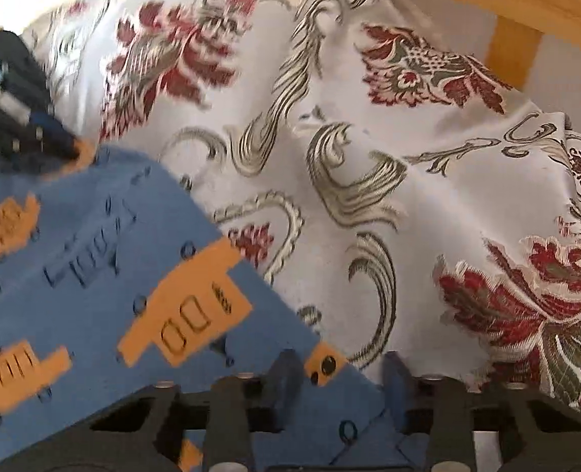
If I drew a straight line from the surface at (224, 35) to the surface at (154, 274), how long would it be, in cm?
approximately 22.4 cm

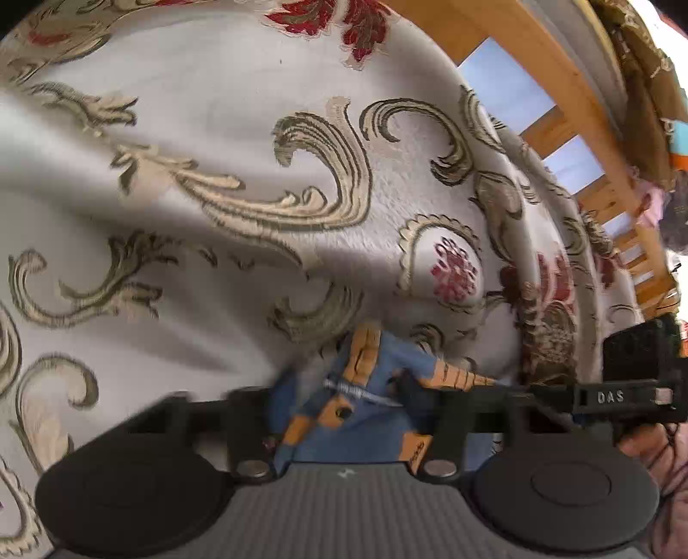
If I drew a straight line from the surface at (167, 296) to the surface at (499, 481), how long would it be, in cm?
approximately 13.7 cm

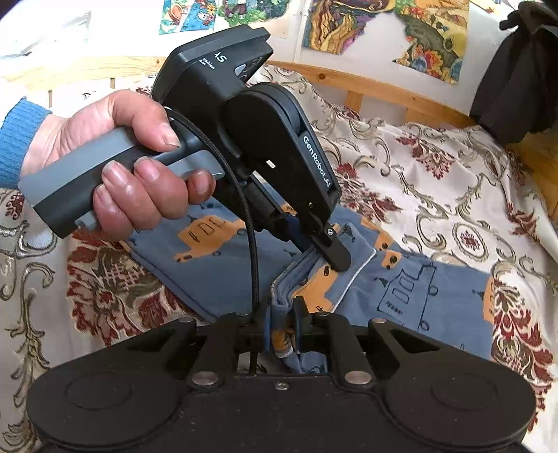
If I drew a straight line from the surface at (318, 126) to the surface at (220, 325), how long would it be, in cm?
approximately 53.4 cm

